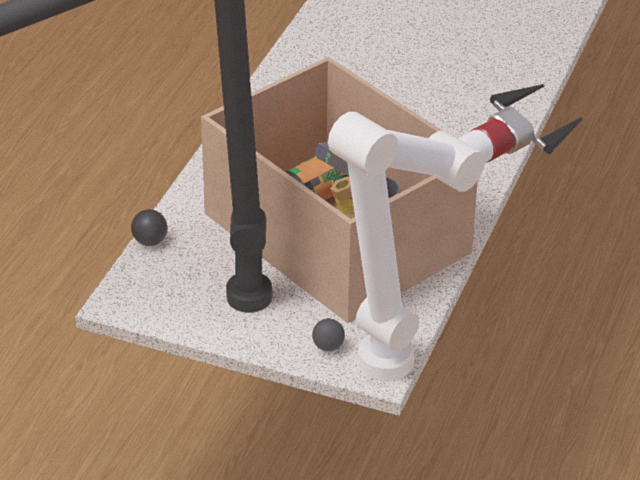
point x=398, y=254 z distance from camera: 3.31 m.
estimated depth of the nut at x=342, y=189: 3.31 m.
the ball at x=328, y=334 camera depth: 3.21 m.
point x=592, y=209 to point x=359, y=321 depth separation: 1.41 m.
nearer of point x=207, y=96 and point x=609, y=424: Point x=609, y=424.
straight-line distance the nut at x=342, y=189 to point x=182, y=384: 0.93 m.
point x=470, y=361 observed depth: 4.15 m.
range to point x=182, y=384: 4.09 m.
